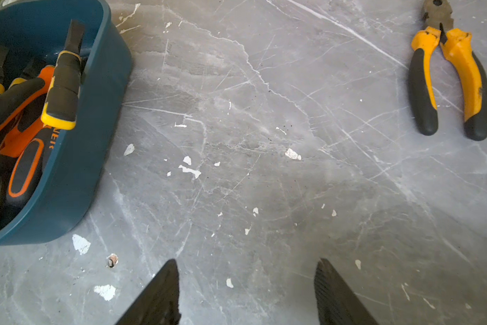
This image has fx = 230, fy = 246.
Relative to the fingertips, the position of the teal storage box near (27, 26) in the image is higher.
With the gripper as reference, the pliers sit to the right.
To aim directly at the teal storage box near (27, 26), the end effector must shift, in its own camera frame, up.
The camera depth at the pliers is 23 cm.
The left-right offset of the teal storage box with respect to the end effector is 26 cm to the left.
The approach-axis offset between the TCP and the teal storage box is 24 cm.
